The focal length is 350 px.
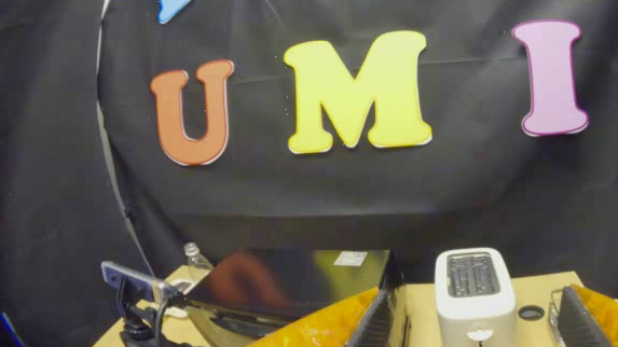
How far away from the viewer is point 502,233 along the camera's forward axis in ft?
2.294

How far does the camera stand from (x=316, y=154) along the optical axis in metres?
0.843

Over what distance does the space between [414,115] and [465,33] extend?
24.0cm

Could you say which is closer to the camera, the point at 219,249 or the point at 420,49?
the point at 420,49

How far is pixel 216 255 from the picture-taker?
3.307 ft

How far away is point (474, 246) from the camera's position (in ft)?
2.396

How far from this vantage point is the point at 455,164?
71.0cm

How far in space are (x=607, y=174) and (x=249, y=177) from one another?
88.4cm

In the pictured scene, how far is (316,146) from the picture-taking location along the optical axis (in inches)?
33.12

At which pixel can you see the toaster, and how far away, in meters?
[475, 318], 0.401 meters

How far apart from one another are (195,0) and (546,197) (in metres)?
1.116

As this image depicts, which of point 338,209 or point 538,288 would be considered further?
point 338,209

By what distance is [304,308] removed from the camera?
460 mm

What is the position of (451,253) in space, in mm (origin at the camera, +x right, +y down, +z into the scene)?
(246, 168, 572)

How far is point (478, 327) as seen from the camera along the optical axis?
0.403 meters

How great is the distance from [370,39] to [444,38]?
0.561ft

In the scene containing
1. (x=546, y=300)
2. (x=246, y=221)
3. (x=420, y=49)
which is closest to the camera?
(x=546, y=300)

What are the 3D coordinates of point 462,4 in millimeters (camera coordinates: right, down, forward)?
(303, -430, 632)
